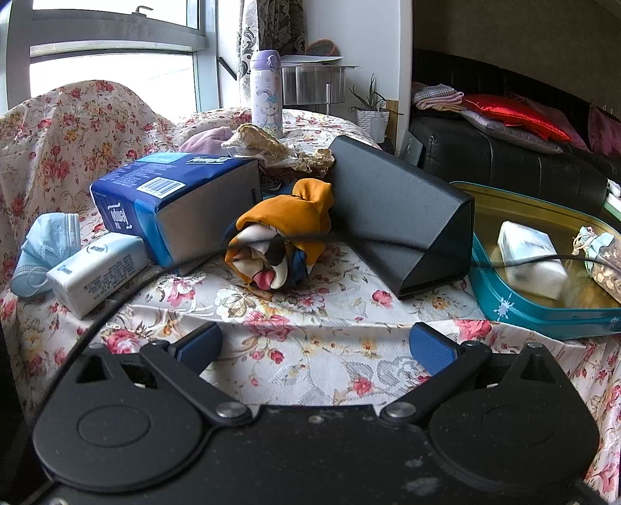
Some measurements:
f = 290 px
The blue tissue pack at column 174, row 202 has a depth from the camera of 163 millimetres.
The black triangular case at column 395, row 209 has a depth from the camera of 182 millimetres.
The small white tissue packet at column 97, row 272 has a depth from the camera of 151 millimetres.
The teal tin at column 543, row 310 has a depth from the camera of 131 millimetres.
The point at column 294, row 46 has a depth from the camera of 1057 millimetres.
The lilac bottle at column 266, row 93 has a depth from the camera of 485 millimetres.
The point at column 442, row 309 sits 164 millimetres from the camera.
